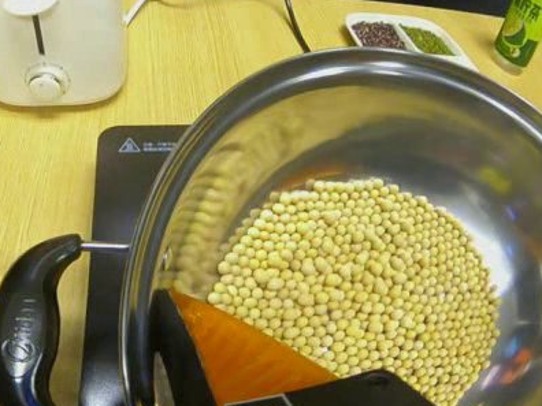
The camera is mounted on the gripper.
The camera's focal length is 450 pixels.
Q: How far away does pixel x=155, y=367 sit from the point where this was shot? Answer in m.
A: about 0.123 m
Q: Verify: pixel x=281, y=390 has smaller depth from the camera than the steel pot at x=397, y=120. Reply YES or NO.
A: YES
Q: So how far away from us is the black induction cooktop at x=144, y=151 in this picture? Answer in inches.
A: about 10.5 in
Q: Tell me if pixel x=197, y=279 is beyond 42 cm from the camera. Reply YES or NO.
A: NO
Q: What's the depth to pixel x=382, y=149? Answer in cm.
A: about 26.0 cm
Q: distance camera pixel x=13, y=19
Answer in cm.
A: about 23.4 cm
